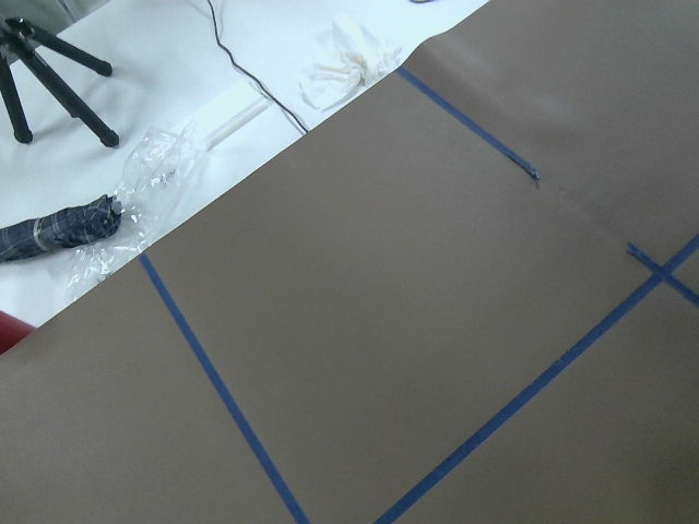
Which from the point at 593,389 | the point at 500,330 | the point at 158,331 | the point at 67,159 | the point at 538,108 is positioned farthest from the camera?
the point at 67,159

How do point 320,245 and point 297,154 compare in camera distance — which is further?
point 297,154

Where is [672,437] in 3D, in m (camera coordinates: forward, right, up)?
(0.424, 0.270, -0.145)

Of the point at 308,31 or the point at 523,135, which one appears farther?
the point at 308,31

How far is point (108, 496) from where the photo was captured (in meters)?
0.486

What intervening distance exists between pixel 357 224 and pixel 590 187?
25.2 centimetres

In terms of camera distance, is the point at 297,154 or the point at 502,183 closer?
the point at 502,183

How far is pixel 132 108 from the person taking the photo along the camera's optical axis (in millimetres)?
933

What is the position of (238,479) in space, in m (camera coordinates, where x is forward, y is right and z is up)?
(0.472, -0.103, -0.200)

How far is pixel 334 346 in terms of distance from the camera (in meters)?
0.513

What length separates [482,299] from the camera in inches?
19.96

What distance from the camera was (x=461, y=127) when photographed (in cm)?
60.5

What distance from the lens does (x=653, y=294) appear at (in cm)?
47.9

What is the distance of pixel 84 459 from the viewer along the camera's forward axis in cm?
50.6

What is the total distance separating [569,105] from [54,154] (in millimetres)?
867

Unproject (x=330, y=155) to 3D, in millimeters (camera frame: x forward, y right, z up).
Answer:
(620, -24, 134)

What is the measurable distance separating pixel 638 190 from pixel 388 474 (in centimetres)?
38.3

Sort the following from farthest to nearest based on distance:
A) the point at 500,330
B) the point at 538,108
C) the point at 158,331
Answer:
1. the point at 538,108
2. the point at 158,331
3. the point at 500,330

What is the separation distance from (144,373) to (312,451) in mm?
202

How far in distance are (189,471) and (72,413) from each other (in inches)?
5.95

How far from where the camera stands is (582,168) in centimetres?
55.1

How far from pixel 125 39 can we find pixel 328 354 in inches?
34.23

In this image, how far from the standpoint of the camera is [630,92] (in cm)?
58.3
